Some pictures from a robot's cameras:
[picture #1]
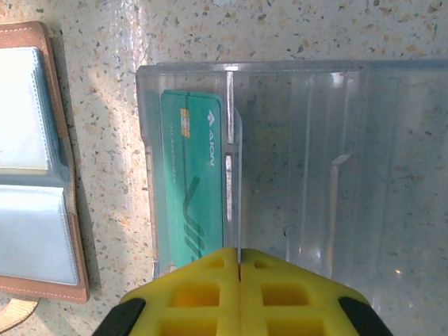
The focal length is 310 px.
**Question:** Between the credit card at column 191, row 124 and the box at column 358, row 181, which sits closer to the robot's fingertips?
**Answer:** credit card

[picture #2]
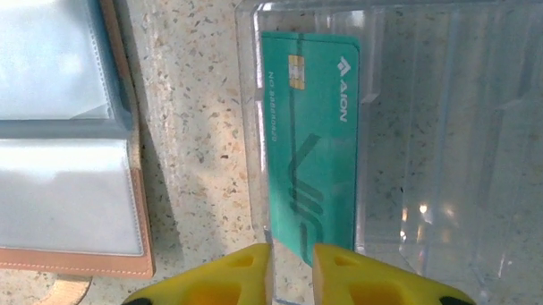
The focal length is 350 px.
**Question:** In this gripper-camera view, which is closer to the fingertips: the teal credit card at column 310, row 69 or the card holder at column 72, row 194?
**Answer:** teal credit card

